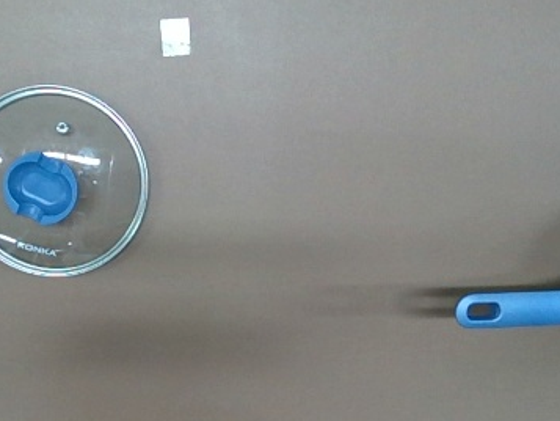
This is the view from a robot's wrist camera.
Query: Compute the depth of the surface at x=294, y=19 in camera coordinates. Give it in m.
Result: Around 0.543 m.
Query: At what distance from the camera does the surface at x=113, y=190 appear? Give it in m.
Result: Around 0.532 m.
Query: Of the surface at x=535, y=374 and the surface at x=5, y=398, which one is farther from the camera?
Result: The surface at x=535, y=374.
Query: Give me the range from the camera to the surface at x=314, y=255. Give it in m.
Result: Around 0.580 m.
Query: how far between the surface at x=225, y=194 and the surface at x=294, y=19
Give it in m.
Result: Around 0.162 m.
